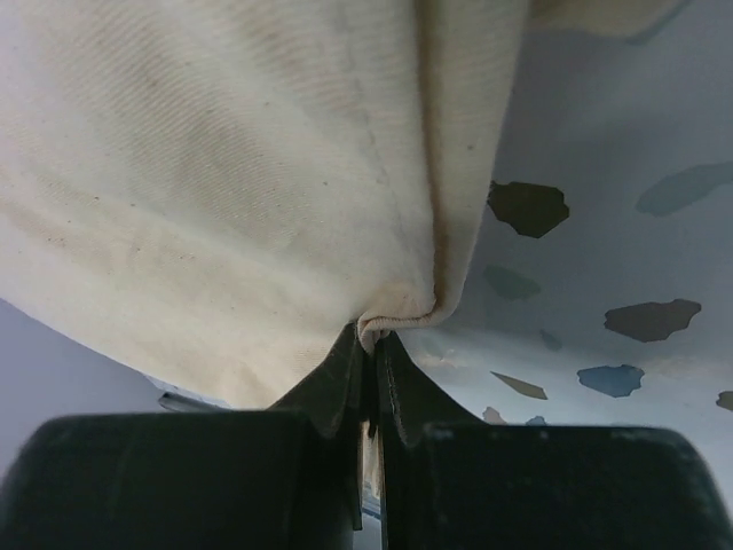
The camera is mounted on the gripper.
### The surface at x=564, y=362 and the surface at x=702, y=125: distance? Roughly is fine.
3 inches

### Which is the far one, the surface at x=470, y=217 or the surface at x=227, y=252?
the surface at x=227, y=252

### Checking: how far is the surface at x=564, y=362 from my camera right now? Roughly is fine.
5 inches

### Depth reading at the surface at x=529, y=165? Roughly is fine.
4 inches

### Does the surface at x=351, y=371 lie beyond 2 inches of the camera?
yes

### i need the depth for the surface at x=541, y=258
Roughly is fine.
4 inches

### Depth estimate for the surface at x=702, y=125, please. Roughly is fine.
3 inches

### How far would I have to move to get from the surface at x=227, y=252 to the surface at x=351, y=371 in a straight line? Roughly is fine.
3 inches

